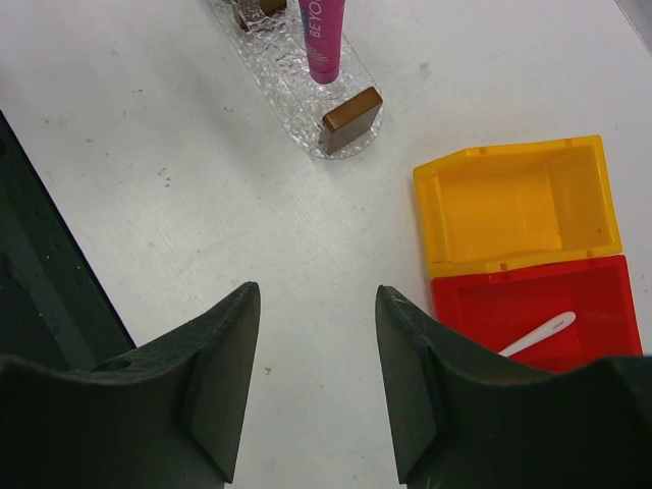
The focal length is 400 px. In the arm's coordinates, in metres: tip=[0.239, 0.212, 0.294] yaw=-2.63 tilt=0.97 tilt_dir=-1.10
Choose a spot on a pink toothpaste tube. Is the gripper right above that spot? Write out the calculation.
Pink toothpaste tube: pixel (322, 15)
Going straight down, the gripper lands at: (303, 287)
Offset right in the image ≈ 0.009 m
Offset up in the image ≈ 0.199 m
Image right, in the arm's axes = (cos(yaw), sin(yaw)) = (cos(-2.63), sin(-2.63)) = (-0.872, -0.490)
Image up, in the arm's axes = (-sin(yaw), cos(yaw)) = (0.490, -0.872)
Move = offset right * image right + offset up * image up = 0.009 * (-0.872, -0.490) + 0.199 * (0.490, -0.872) = (0.090, -0.178) m
Goal = tip + move = (0.239, 0.212) + (0.090, -0.178) = (0.329, 0.034) m
Distance to move = sqrt(0.090^2 + (-0.178)^2) = 0.199 m
Lined up (within 0.02 m)? 0.199 >= 0.02, so no
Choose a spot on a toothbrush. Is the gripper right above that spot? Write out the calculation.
Toothbrush: pixel (564, 320)
Going straight down, the gripper lands at: (303, 287)
Offset right in the image ≈ 0.288 m
Offset up in the image ≈ -0.035 m
Image right, in the arm's axes = (cos(yaw), sin(yaw)) = (cos(-2.63), sin(-2.63)) = (-0.872, -0.490)
Image up, in the arm's axes = (-sin(yaw), cos(yaw)) = (0.490, -0.872)
Move = offset right * image right + offset up * image up = 0.288 * (-0.872, -0.490) + (-0.035) * (0.490, -0.872) = (-0.268, -0.111) m
Goal = tip + move = (0.239, 0.212) + (-0.268, -0.111) = (-0.029, 0.101) m
Distance to move = sqrt((-0.268)^2 + (-0.111)^2) = 0.290 m
Lined up (within 0.02 m)? 0.290 >= 0.02, so no
